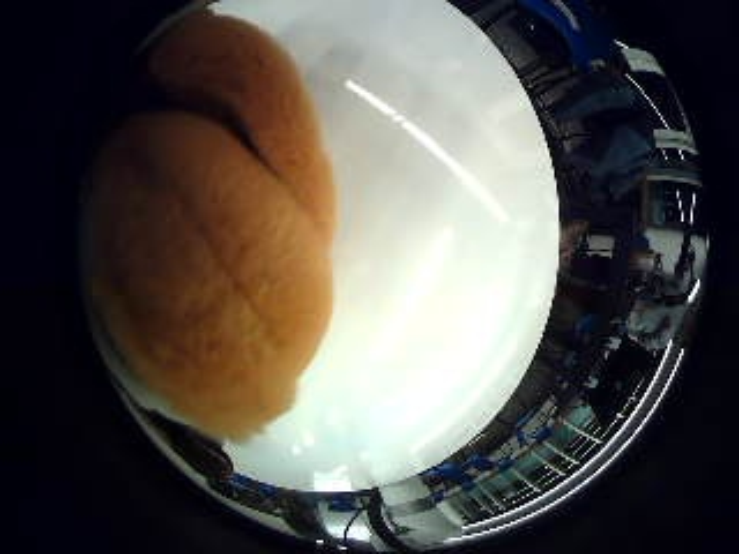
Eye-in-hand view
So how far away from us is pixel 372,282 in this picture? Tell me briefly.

Roughly 7.4 centimeters.

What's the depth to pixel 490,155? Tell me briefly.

Estimated at 8.8 centimeters.

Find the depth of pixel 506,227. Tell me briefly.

Roughly 9.5 centimeters.

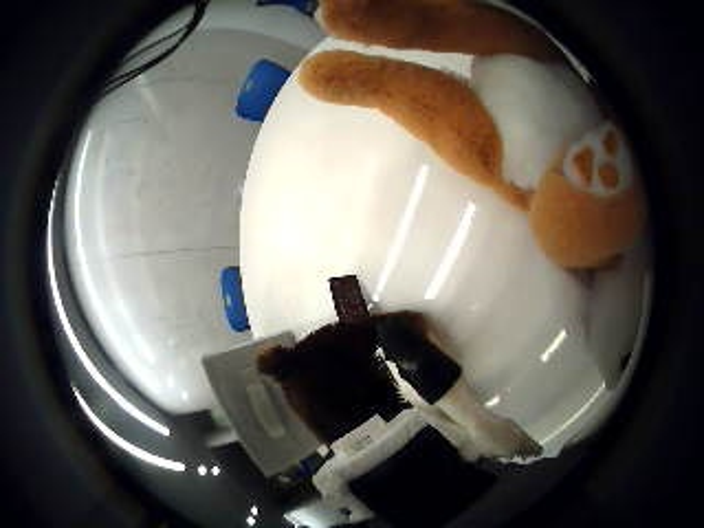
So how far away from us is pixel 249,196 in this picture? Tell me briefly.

Roughly 44.1 centimeters.

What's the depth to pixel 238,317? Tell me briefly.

Estimated at 91.3 centimeters.

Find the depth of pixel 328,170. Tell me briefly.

Roughly 16.6 centimeters.

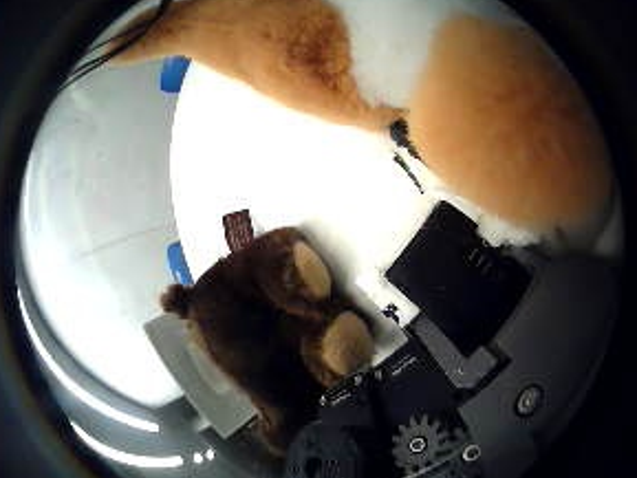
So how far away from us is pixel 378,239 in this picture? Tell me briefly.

Roughly 8.0 centimeters.

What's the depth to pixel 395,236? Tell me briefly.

Estimated at 7.4 centimeters.

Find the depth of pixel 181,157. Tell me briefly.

Roughly 30.5 centimeters.

